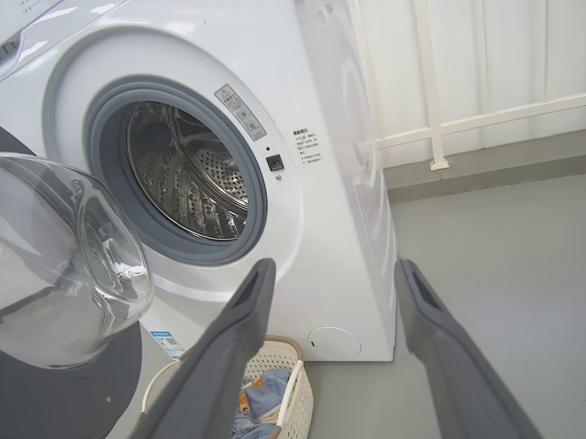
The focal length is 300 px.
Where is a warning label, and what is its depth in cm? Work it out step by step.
Location: (226, 95)
Opposite edges: (220, 88), (261, 136)
Apparent size = sqrt((261 - 220)^2 + (136 - 88)^2) = 63 px
Physical size: about 7.4 cm
Depth = focal length * physical size / apparent size = 300 * 7.4 / 63 = 35.2 cm
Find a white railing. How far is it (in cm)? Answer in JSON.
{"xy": [448, 128], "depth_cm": 101.7}
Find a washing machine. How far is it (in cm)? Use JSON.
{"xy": [191, 98], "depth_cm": 37.0}
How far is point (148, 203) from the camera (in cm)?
55.6
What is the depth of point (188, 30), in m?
0.32
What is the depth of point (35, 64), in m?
0.38
